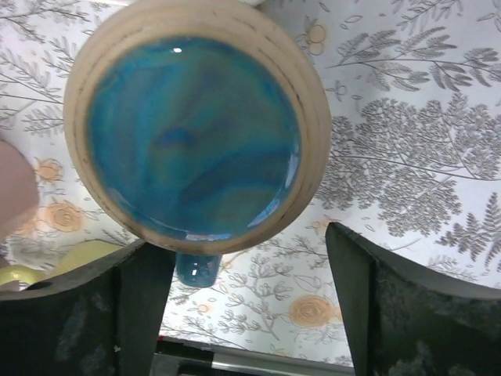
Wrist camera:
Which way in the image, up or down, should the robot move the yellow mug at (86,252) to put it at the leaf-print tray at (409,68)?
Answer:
up
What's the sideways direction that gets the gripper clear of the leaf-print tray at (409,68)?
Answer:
left
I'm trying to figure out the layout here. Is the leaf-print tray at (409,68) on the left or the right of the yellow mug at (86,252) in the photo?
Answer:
right
